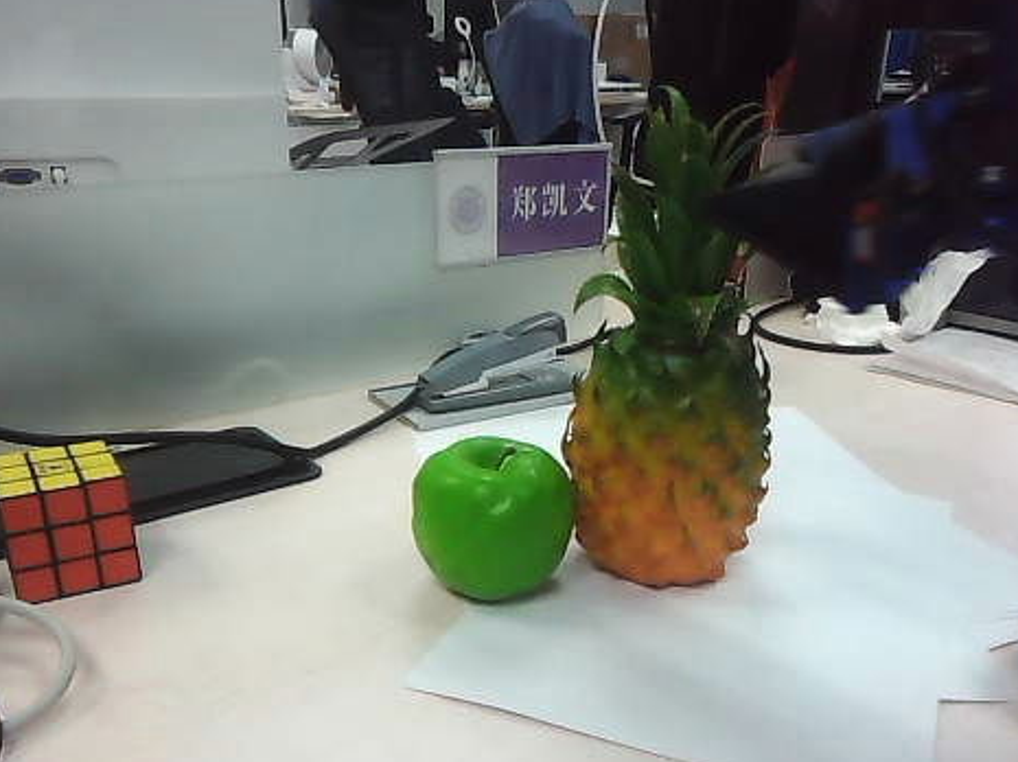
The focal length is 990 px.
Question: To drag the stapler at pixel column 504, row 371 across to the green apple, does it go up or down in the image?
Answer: down

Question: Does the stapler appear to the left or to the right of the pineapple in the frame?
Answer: left

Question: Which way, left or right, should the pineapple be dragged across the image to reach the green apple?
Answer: left

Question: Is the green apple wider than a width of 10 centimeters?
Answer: No.

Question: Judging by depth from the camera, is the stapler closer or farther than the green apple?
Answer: farther

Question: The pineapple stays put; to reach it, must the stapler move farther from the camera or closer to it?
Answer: closer

